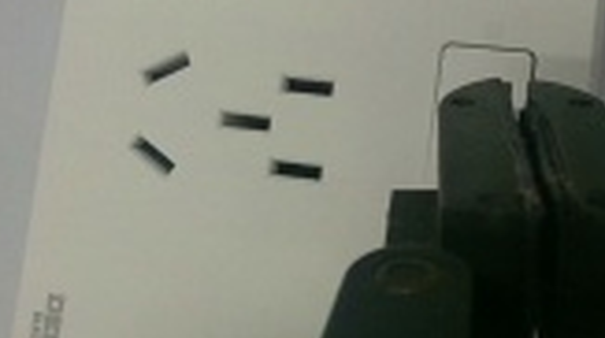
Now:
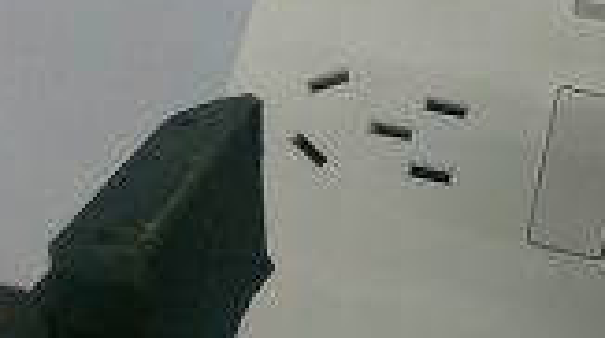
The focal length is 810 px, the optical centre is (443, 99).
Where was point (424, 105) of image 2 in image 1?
[282, 86]
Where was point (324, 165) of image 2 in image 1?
[172, 171]
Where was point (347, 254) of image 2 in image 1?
[208, 277]
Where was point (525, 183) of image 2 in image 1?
[411, 171]
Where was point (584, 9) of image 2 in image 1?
out of view
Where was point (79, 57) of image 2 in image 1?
out of view
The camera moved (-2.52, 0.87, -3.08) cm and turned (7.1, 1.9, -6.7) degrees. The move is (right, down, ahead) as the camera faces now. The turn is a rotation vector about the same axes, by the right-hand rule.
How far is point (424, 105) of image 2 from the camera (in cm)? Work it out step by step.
Same point in image 1: (282, 86)
Lens distortion: small
Without the rotation = (282, 86) rotated by (-7.1, -1.9, 6.7) degrees = (250, 166)
Parallax in x = 250 − 424 = -174 px
Pixels from centre = 250 − 443 = -193 px
Depth = (focal length × move right − pixels from centre × move ahead) ÷ parallax = (810 × (-2.52) − (-193) × (-3.08)) ÷ (-174) = (-2041.2 − 594.44) ÷ (-174) = -2635.64 ÷ (-174) = 15.1 cm
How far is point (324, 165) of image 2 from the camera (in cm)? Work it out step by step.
Same point in image 1: (172, 171)
Lens distortion: small
Without the rotation = (172, 171) rotated by (-7.1, -1.9, 6.7) degrees = (124, 240)
Parallax in x = 124 − 324 = -200 px
Pixels from centre = 124 − 443 = -319 px
Depth = (focal length × move right − pixels from centre × move ahead) ÷ parallax = (810 × (-2.52) − (-319) × (-3.08)) ÷ (-200) = (-2041.2 − 982.52) ÷ (-200) = -3023.72 ÷ (-200) = 15.1 cm
